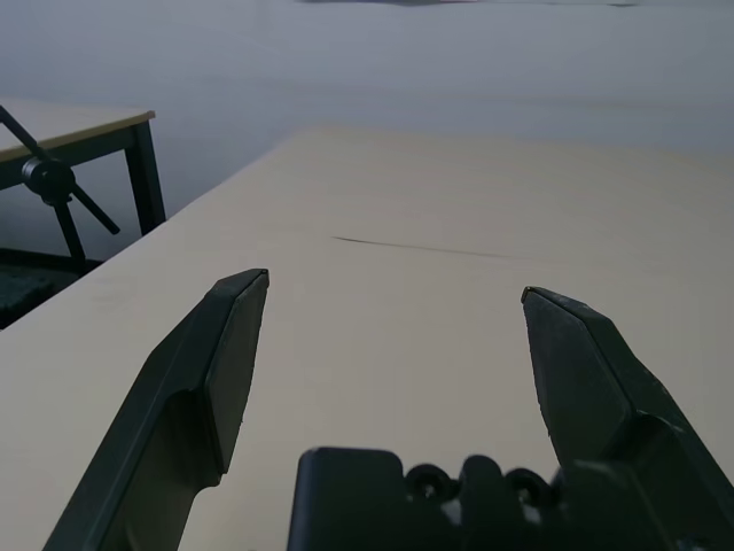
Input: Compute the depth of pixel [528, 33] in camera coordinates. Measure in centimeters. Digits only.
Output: 84.6
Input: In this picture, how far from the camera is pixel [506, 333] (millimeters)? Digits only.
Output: 292
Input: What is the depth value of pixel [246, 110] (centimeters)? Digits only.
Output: 110.8
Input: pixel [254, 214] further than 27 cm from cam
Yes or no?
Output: Yes
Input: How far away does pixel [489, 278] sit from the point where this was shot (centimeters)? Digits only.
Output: 35.8
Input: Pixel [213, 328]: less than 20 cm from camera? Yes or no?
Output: Yes
